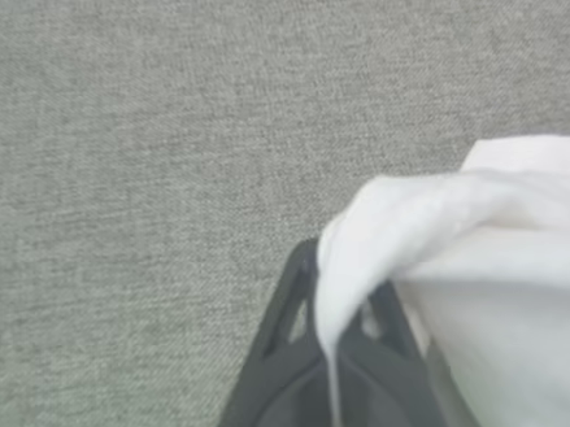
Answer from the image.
- between pixel (530, 20) and pixel (51, 404) which is further from camera
= pixel (530, 20)
- Along the viewing direction, how far away is pixel (390, 234)? Answer in millimeters. Digits only.
= 94
- Please tell me the depth of pixel (316, 64) as seen from the camera. Answer in millimeters. Digits only.
= 172
- Give me the range from the camera to pixel (130, 251). Answer in millimeters. Digits only.
= 148
- depth from camera for pixel (38, 151)
Answer in millimeters. Digits only.
= 163
